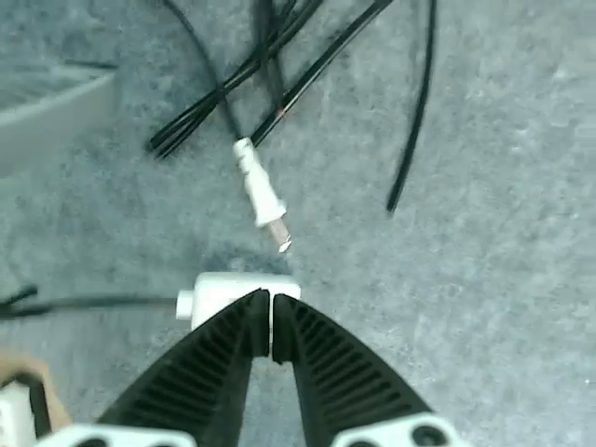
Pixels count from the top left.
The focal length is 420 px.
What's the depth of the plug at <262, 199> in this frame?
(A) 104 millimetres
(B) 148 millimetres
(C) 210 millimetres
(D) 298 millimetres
C
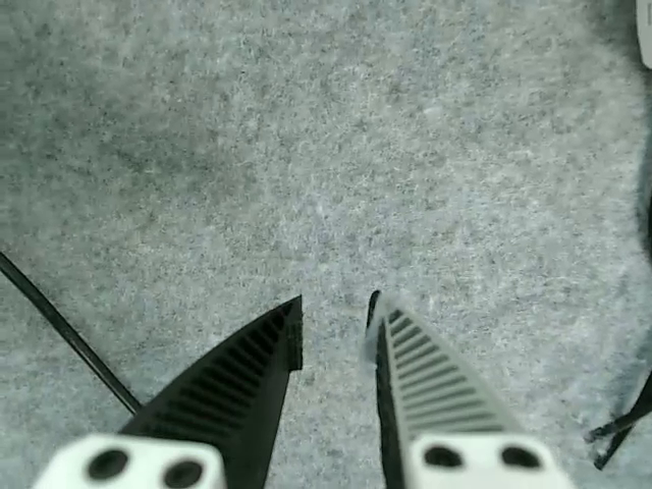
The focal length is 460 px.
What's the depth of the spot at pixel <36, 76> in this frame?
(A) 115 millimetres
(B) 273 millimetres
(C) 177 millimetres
C
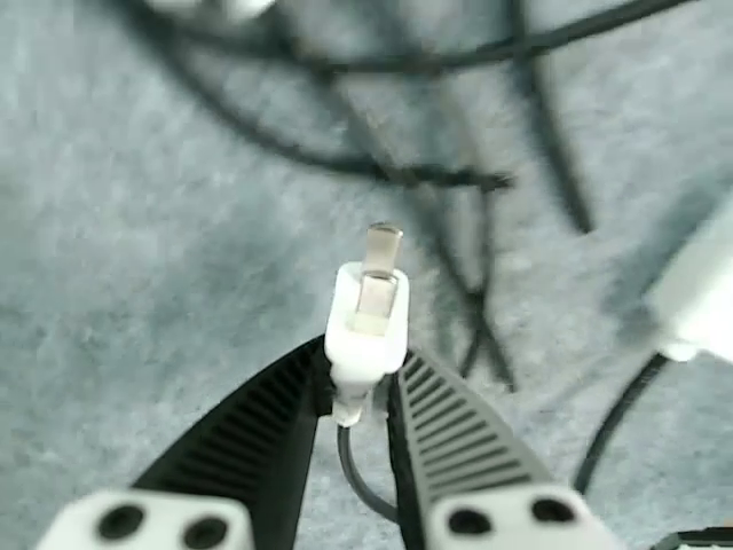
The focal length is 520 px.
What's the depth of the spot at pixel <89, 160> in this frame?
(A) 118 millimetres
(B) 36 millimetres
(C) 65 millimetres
A
